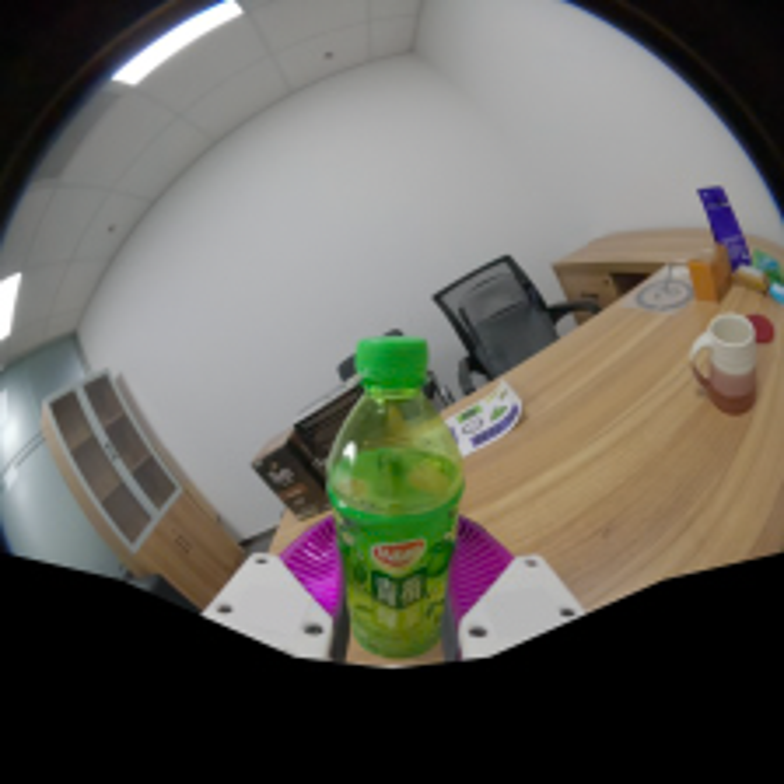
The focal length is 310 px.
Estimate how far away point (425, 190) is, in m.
1.379
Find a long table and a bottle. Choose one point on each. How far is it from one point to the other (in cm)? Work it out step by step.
Long table: at (614, 439), depth ≈ 26.9 cm
Bottle: at (397, 502), depth ≈ 9.1 cm
Offset in the image plane ≈ 24.2 cm
Depth offset = 26.9 - 9.1 = 17.8 cm
Distance = √(offset in the image plane² + depth offset²) = √(24.2² + 17.8²) = 30.0 cm
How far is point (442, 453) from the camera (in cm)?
9.8
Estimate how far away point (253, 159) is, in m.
1.277
